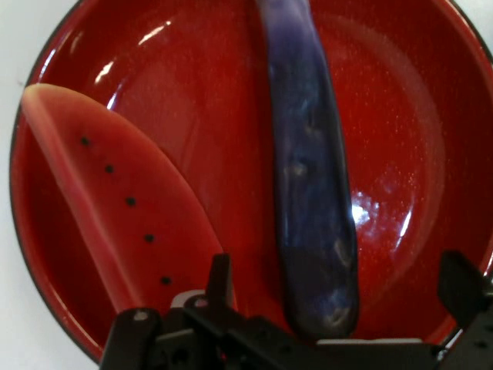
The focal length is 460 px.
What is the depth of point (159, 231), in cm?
20.0
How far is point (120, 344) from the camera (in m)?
0.109
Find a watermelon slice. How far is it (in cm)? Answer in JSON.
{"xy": [151, 240], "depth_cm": 19.4}
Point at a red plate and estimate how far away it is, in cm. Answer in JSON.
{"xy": [177, 65], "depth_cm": 26.6}
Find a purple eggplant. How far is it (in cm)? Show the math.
Location: (313, 215)
Edge pixels: (275, 170), (346, 164)
Apparent size = √((346 - 275)² + (170 - 164)²) = 71 px
Actual size ≈ 3.3 cm
Depth = focal length × actual size / apparent size = 460 × 3.3 / 71 = 21.4 cm
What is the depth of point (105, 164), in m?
0.195
